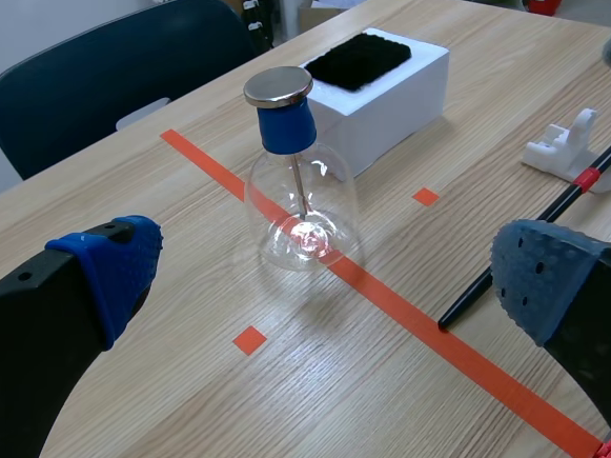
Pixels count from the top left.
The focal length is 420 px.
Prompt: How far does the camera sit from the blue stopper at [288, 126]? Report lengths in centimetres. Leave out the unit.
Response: 27.9

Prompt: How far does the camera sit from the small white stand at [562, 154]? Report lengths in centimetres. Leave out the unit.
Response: 37.9

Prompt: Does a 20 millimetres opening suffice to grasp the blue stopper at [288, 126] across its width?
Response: no

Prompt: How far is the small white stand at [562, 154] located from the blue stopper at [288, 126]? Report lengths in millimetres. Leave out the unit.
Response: 272

